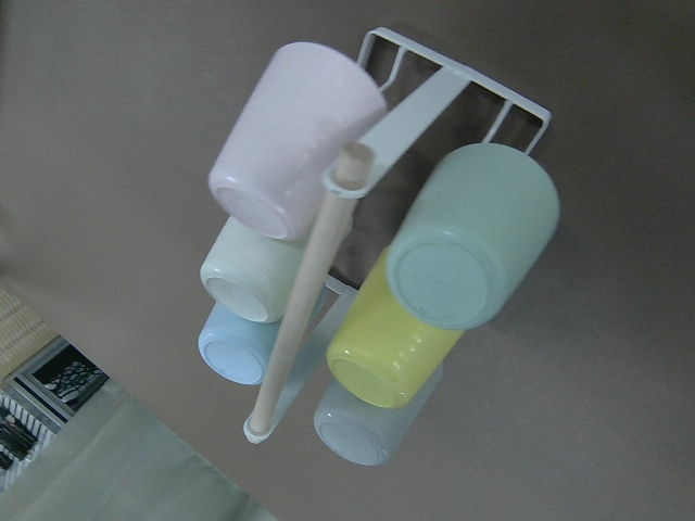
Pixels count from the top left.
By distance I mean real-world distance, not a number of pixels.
The segment joining point <373, 381> and point <400, 62> has a length of 20.7 cm.
Point <609, 356> lies at roughly 39.9 cm from the camera.
The 3D distance between point <609, 356> and point <493, 118> comes to 21.2 cm.
